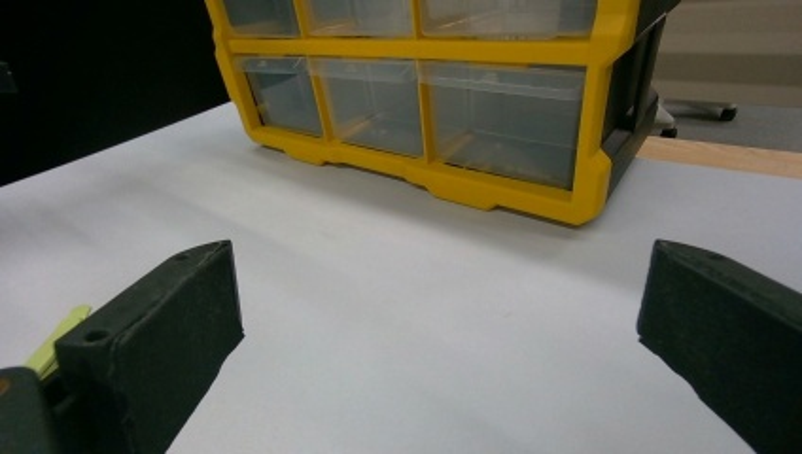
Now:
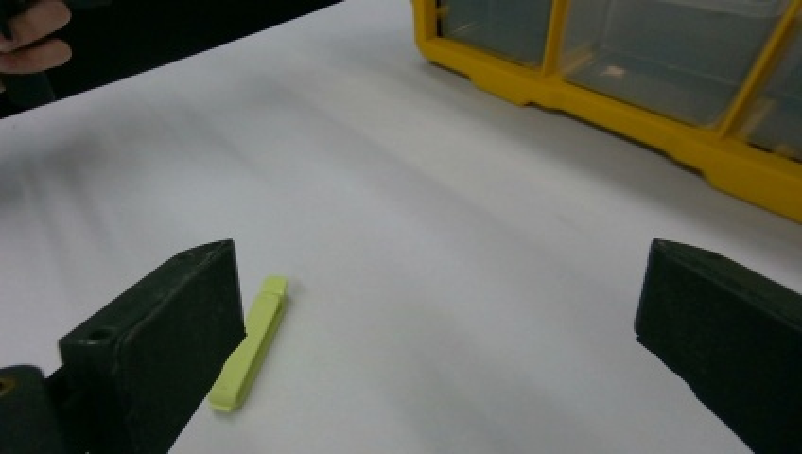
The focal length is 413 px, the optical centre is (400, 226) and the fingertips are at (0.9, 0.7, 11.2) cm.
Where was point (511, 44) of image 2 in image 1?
[309, 123]
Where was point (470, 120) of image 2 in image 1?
[279, 181]
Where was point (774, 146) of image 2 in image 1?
[464, 163]
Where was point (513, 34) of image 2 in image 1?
[305, 115]
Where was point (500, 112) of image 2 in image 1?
[305, 173]
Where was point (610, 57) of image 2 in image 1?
[381, 124]
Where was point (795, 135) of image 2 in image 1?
[483, 155]
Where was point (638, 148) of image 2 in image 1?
[395, 181]
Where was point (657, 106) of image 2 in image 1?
[396, 149]
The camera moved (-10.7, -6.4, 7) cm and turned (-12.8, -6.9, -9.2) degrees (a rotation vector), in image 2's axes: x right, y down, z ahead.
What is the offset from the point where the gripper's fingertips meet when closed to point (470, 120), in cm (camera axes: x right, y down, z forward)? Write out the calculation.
Match in image 1: (279, 181)
Lens distortion: small
With the camera's turn undone = (279, 181) rotated by (12.8, 6.9, 9.2) degrees = (343, 71)
Shift in x = 343 - 470 = -127 px
Pixels from centre = 343 - 400 = -57 px
Depth = (focal length · move right - pixels from centre · move ahead) / shift = (413 · (-10.7) - (-57) · 7) / (-127) = (-4419.1 - (-399)) / (-127) = -4020.1 / (-127) = 31.7 cm
Right of the camera = (x - centre x) · depth / focal length = (470 - 400) · 31.7 / 413 = 5.4 cm
Down from the camera = (y - centre y) · depth / focal length = (120 - 226) · 31.7 / 413 = -8.1 cm
Offset = (right, down, depth) - fingertips = (5.4, -8.1, 31.7) - (0.9, 0.7, 11.2) = (4.5, -8.8, 20.5) cm
If I closed now, would that point be between the fingertips? no
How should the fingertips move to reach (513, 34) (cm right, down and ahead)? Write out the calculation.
Match in image 1: (305, 115)
Lens distortion: small
With the camera's turn undone = (305, 115) rotated by (12.8, 6.9, 9.2) degrees = (378, 0)
Shift in x = 378 - 513 = -135 px
Pixels from centre = 378 - 400 = -22 px
Depth = (focal length · move right - pixels from centre · move ahead) / shift = (413 · (-10.7) - (-22) · 7) / (-135) = (-4419.1 - (-154)) / (-135) = -4265.1 / (-135) = 31.6 cm
Right of the camera = (x - centre x) · depth / focal length = (513 - 400) · 31.6 / 413 = 8.6 cm
Down from the camera = (y - centre y) · depth / focal length = (34 - 226) · 31.6 / 413 = -14.7 cm
Offset = (right, down, depth) - fingertips = (8.6, -14.7, 31.6) - (0.9, 0.7, 11.2) = (7.7, -15.4, 20.4) cm
If I closed now, would that point be between the fingertips? no
